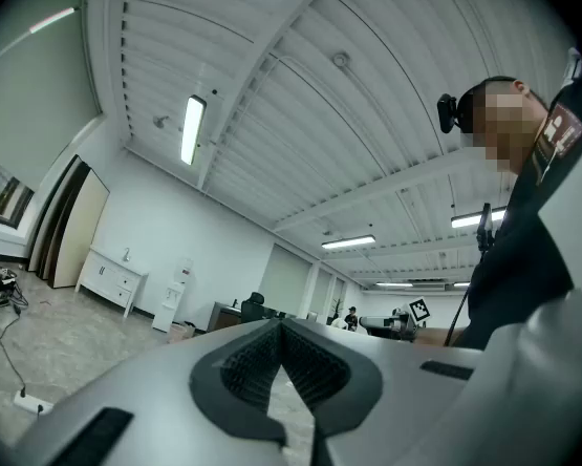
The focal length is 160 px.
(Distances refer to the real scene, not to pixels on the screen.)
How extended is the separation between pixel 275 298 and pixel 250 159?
3.32 metres

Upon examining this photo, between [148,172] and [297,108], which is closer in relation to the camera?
[297,108]

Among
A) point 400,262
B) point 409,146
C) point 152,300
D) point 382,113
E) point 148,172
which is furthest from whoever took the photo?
point 400,262

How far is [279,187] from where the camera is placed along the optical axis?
2.71 meters

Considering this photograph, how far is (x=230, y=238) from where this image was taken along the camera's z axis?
338.4cm

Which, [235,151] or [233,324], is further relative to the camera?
[233,324]

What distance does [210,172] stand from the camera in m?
2.76

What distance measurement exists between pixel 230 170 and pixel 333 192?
5.908ft

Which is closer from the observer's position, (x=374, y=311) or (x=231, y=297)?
(x=231, y=297)

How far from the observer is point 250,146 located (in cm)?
205.1

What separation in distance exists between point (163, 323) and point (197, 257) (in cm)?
140.7

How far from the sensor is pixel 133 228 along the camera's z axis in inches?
86.48

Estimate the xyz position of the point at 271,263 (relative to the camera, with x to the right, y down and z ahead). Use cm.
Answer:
(-51.7, 81.0, 407.3)

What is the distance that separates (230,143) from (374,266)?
15.097ft

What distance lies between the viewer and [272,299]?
3892 millimetres

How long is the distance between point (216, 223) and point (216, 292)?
1.50 meters

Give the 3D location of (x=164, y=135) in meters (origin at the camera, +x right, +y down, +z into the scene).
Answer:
(-2.161, -1.750, 2.069)

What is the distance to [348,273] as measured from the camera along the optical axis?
17.739 feet

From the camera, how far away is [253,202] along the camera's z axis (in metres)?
3.35

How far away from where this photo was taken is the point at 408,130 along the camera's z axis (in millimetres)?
1303

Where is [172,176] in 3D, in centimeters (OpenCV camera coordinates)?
(-251.2, -125.5, 282.4)

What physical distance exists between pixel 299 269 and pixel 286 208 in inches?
84.80

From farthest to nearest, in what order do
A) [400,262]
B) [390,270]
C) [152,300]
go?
[390,270] > [400,262] > [152,300]
